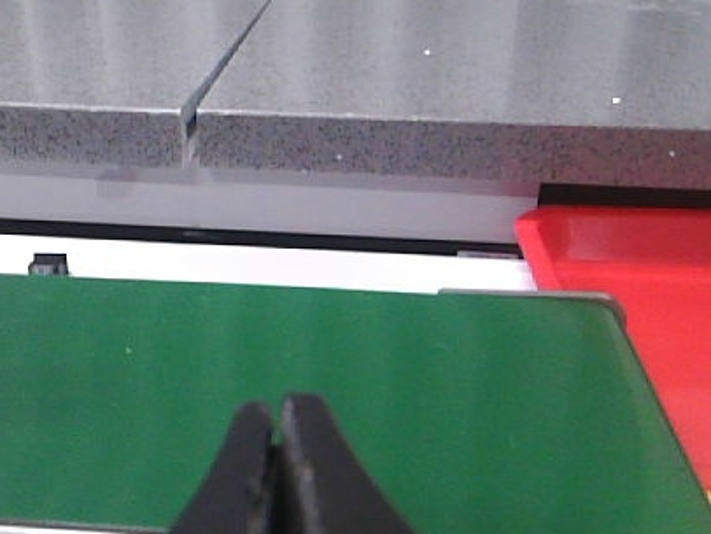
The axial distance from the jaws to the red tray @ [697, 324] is 34.2cm.
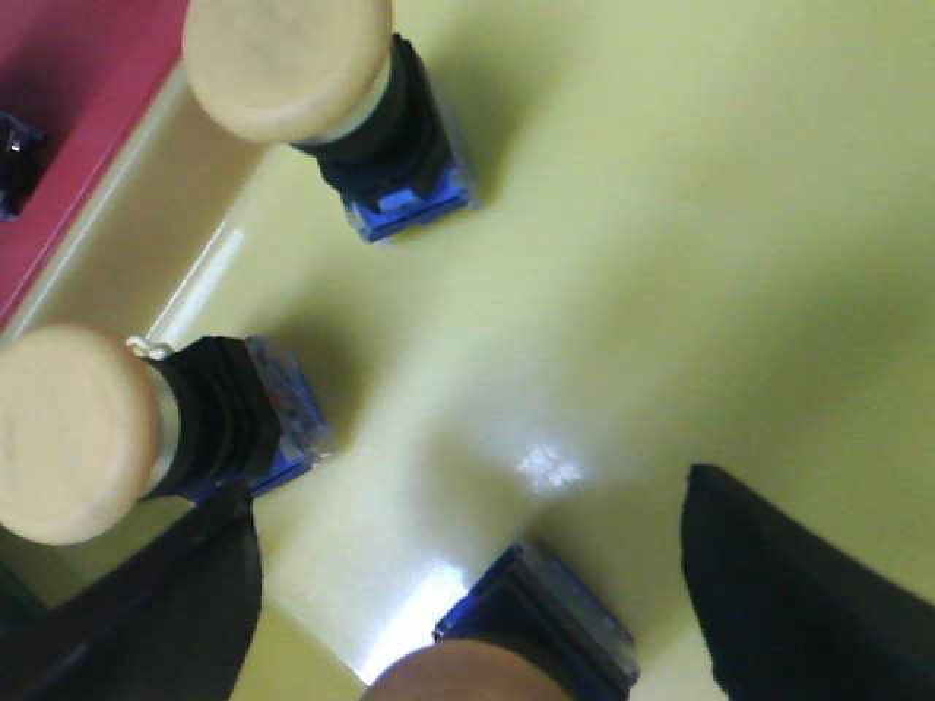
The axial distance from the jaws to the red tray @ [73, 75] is 14.3cm.
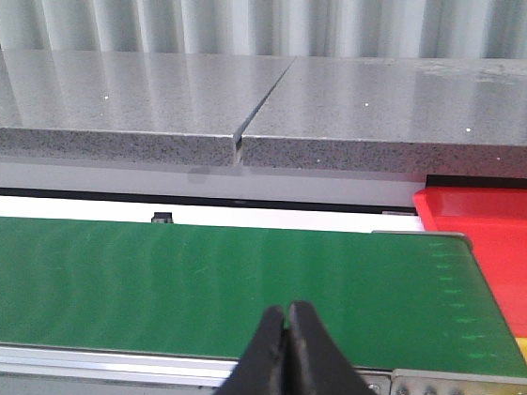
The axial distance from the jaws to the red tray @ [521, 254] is 34.2cm.
